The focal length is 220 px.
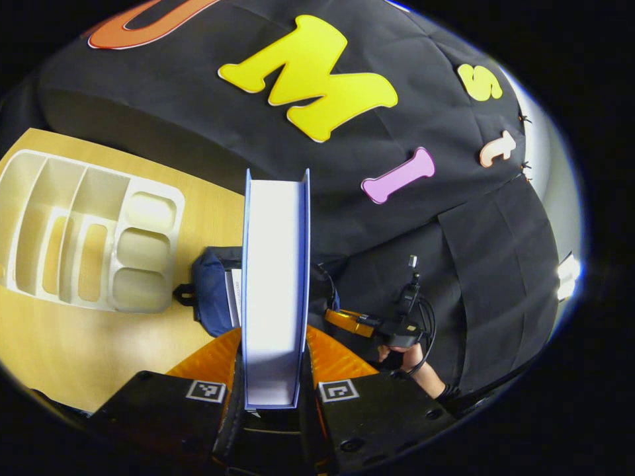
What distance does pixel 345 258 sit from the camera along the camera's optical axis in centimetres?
111.2

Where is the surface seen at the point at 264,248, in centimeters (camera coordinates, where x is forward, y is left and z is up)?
(11.1, 2.8, -0.7)

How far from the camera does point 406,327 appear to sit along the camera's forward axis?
12.87 inches

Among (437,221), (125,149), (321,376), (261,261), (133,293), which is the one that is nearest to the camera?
(321,376)

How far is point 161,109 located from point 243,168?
31.0 cm

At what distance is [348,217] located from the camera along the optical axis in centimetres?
89.0

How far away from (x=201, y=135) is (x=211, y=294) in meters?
0.439

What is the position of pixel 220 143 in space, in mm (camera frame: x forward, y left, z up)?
(437, 231, 276)

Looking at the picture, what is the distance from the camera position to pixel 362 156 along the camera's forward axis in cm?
57.9

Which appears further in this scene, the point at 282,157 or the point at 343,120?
the point at 282,157

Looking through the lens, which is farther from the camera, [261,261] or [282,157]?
[282,157]

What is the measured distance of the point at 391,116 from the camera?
1.490 feet

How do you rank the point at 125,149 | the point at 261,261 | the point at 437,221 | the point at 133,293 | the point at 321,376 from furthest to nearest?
the point at 437,221, the point at 125,149, the point at 133,293, the point at 261,261, the point at 321,376

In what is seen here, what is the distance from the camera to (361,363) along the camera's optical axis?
8.9 cm

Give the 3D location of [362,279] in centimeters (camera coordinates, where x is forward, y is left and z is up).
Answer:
(104.7, -23.5, -24.1)

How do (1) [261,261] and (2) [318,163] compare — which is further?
(2) [318,163]

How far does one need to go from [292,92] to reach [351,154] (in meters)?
0.268

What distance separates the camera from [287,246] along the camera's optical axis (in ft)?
0.375

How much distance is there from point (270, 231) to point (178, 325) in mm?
458

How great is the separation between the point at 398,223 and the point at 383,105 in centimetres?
65.3

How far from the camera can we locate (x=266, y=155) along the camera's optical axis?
52.1 cm

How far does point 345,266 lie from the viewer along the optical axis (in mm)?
1091

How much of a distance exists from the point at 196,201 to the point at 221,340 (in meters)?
0.541
